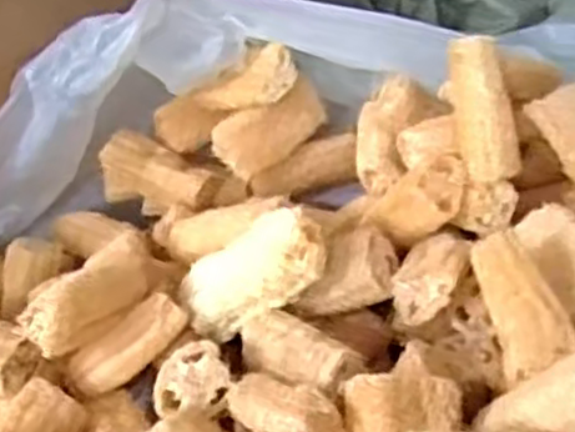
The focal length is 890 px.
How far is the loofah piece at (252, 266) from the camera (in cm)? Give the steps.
Edge pixels: (191, 319), (320, 227)
Real size ≈ 13.3 cm
Apparent size = √((320 − 191)² + (319 − 227)²) = 158 px
Distance = focal length × real size ÷ apparent size = 890 × 13.3 ÷ 158 = 74.9 cm
